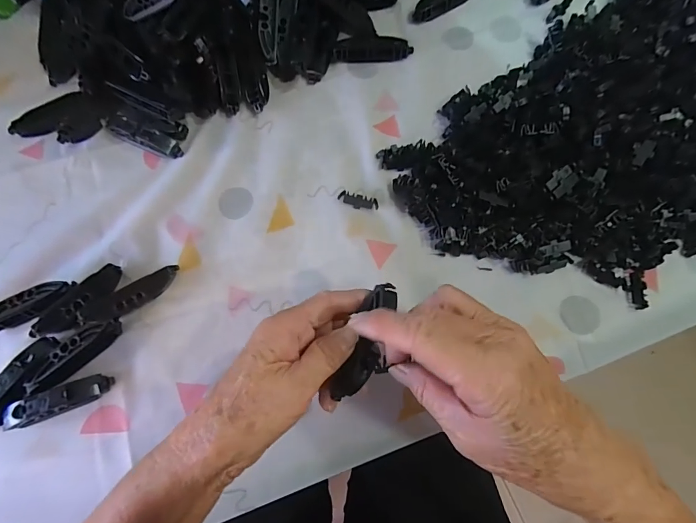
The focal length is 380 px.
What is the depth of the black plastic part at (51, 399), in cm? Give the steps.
Edge pixels: (2, 421), (114, 379)
Actual size ≈ 9.2 cm
Size in pixels = sqrt((114 - 2)^2 + (421 - 379)^2) = 120 px
Depth = focal length * actual size / size in pixels = 380 * 9.2 / 120 = 29.1 cm
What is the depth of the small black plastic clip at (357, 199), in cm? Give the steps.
Edge pixels: (337, 196), (378, 207)
Actual size ≈ 3.8 cm
Size in pixels = sqrt((378 - 337)^2 + (207 - 196)^2) = 42 px
Depth = focal length * actual size / size in pixels = 380 * 3.8 / 42 = 34.4 cm
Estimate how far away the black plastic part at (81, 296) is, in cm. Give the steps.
Edge pixels: (35, 336), (116, 265)
Actual size ≈ 9.0 cm
Size in pixels = sqrt((116 - 35)^2 + (336 - 265)^2) = 108 px
Depth = focal length * actual size / size in pixels = 380 * 9.0 / 108 = 31.7 cm
